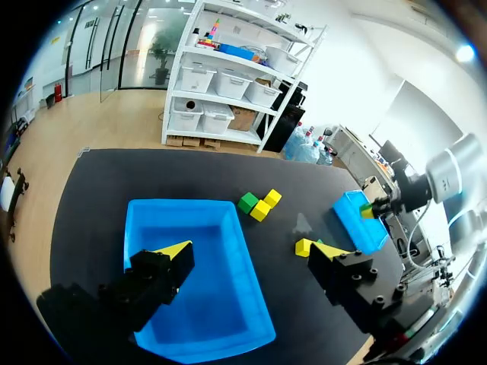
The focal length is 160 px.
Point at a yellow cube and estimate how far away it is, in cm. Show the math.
Pixel: (261, 209)
Edge pixels: (255, 218), (266, 203)
Apparent size = √((266 − 255)² + (218 − 203)²) = 19 px
Physical size ≈ 4.1 cm
Distance from the camera = focal length × physical size ÷ apparent size = 160 × 4.1 ÷ 19 = 34.5 cm
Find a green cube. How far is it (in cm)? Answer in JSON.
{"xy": [249, 201], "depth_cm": 33.9}
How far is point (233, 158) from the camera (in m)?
0.460
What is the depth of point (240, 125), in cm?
171.5
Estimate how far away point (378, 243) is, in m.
0.416
